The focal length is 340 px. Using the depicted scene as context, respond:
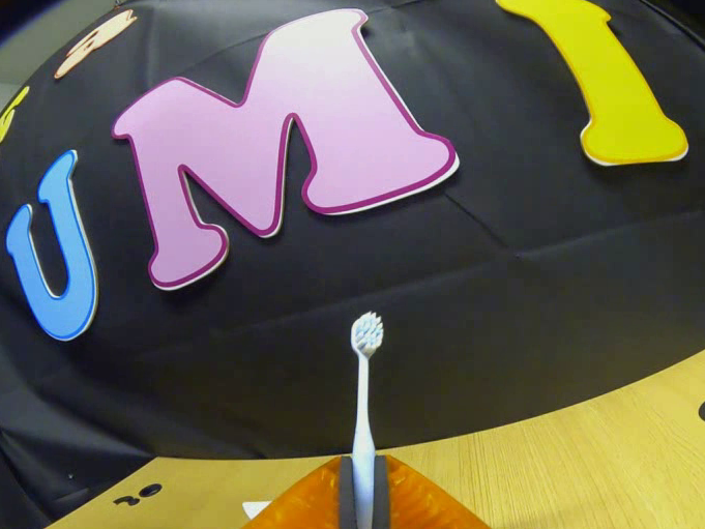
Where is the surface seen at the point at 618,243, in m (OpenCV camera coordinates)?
(0.285, -0.040, 0.275)

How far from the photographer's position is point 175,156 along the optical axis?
1.075 feet

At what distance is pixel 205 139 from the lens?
32.1 cm

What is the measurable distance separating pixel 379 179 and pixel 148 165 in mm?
276

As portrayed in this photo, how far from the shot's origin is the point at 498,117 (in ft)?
0.92

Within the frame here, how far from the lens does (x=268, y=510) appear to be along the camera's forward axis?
0.08m

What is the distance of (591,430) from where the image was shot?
0.26 meters

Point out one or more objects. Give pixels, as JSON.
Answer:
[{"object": "toothbrush", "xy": [364, 397]}]

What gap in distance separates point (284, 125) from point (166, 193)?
0.525 feet

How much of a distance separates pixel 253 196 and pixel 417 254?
0.18m

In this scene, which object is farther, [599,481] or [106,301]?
[106,301]

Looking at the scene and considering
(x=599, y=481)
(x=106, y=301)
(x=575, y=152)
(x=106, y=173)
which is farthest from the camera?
(x=106, y=301)

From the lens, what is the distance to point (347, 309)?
13.44 inches

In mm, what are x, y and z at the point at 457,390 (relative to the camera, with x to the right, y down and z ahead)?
(122, 163, 344)

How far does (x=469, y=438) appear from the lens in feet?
1.14

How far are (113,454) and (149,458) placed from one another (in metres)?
0.12

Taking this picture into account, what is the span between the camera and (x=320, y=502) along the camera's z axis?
8.4cm

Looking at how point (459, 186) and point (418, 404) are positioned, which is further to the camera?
point (418, 404)
